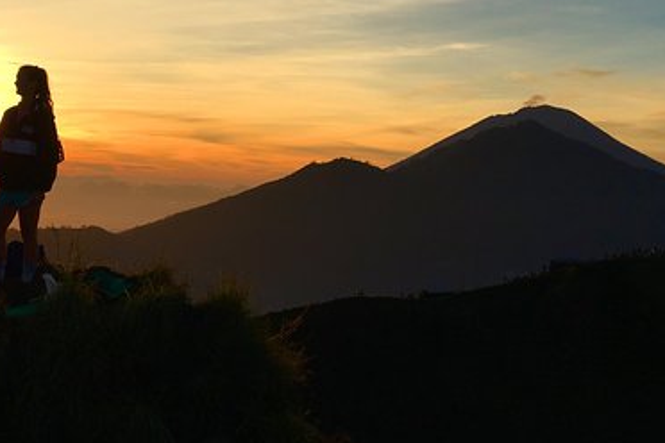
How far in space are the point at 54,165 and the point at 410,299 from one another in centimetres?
928

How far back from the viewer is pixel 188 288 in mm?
7287

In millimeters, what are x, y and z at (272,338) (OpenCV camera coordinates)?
(-472, 918, 7010)

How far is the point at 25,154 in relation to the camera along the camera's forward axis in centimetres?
842

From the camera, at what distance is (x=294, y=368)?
680cm

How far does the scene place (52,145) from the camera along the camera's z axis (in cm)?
861

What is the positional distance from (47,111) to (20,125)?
0.32 metres

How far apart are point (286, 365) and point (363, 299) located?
32.7ft

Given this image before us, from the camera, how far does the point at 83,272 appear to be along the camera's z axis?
764 centimetres

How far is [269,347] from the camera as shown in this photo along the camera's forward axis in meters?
6.82

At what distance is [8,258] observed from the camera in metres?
8.55

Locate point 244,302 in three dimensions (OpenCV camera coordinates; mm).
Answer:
(-700, 642, 7036)

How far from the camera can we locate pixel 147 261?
8.97 metres

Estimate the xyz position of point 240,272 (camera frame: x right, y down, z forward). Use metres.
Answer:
(-0.78, 0.43, 7.51)

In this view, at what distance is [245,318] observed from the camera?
6.92 metres
